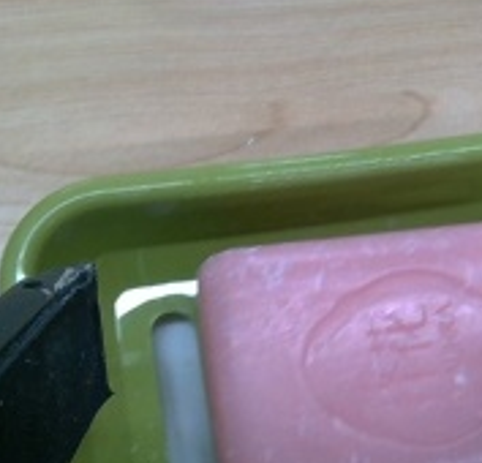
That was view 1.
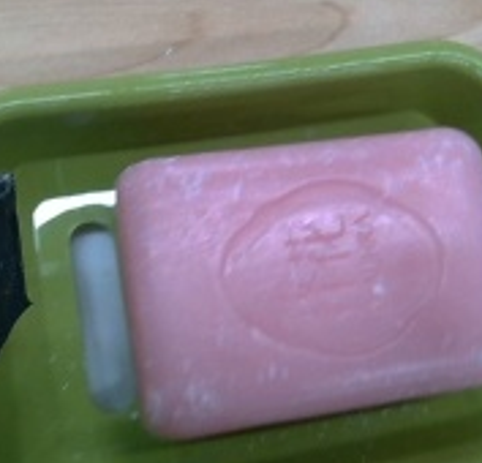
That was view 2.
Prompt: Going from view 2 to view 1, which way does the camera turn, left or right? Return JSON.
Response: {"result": "left"}

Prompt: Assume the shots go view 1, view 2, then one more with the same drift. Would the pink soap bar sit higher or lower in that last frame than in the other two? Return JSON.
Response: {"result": "higher"}

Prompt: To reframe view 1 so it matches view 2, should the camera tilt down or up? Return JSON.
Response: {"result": "down"}

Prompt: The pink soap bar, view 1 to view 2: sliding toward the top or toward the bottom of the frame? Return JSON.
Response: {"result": "toward the top"}

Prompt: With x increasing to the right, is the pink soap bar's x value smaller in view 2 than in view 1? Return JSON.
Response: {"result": "yes"}

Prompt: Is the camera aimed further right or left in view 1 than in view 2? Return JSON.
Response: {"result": "left"}

